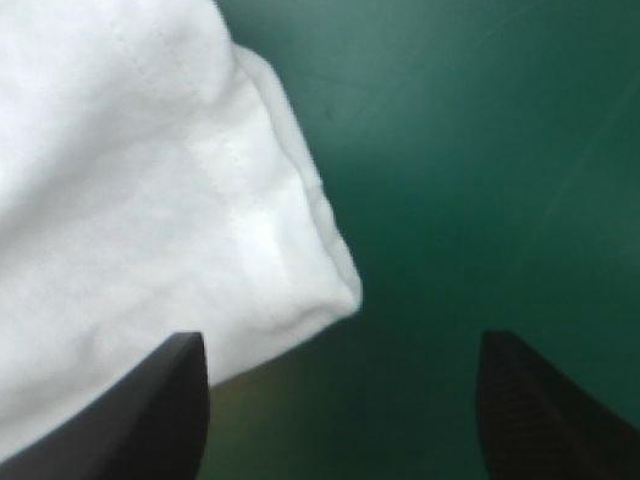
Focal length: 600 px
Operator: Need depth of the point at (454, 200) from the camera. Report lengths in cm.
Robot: 14.9 cm
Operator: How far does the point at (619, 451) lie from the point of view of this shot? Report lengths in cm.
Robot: 7.6 cm
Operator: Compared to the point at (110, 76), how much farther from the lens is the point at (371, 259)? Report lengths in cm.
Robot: 3.3 cm
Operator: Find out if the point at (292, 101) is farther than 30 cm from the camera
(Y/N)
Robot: N
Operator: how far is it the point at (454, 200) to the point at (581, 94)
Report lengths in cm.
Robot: 4.0 cm
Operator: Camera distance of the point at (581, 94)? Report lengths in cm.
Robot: 14.4 cm
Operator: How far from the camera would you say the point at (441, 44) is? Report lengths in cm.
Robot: 13.7 cm
